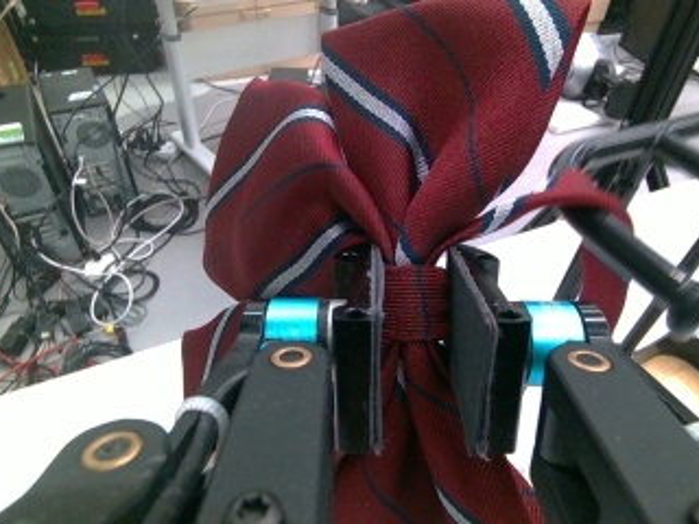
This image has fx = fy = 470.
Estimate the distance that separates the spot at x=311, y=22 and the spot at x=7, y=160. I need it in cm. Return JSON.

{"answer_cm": 109.8}

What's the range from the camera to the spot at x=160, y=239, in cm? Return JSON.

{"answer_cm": 139.0}

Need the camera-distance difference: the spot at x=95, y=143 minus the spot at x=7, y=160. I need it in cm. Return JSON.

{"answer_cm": 25.8}

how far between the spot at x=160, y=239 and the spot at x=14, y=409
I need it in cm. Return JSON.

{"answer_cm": 116.1}

